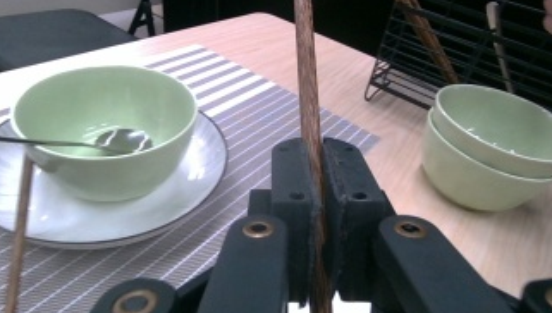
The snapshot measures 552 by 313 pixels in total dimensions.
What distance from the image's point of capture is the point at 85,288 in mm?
234

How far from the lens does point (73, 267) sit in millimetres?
243

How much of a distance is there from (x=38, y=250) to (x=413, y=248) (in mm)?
261

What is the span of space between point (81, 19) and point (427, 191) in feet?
3.627

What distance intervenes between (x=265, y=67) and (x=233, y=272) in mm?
476

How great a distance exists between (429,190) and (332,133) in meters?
0.117

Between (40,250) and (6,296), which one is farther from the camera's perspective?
(40,250)

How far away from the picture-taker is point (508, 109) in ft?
1.214

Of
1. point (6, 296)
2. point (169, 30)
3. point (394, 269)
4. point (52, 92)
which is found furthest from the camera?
point (169, 30)

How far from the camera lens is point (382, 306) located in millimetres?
77

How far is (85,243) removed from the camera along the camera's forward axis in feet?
0.733

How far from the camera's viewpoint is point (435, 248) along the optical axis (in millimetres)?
67

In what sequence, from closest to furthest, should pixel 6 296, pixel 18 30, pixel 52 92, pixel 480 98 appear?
pixel 6 296
pixel 52 92
pixel 480 98
pixel 18 30

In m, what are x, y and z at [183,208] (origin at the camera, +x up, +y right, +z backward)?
(-0.039, -0.068, -0.276)

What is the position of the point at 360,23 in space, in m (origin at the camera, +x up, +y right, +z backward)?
(0.427, 0.270, -1.179)

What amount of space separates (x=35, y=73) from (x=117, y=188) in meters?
0.260

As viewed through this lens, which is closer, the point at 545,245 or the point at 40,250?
the point at 40,250

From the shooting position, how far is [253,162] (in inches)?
13.95

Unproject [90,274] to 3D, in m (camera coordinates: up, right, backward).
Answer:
(-0.076, -0.120, -0.242)

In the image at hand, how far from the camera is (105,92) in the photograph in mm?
310

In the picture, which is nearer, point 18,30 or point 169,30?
point 18,30

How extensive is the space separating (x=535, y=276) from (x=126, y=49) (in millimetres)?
513

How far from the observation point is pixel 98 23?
1.084 meters
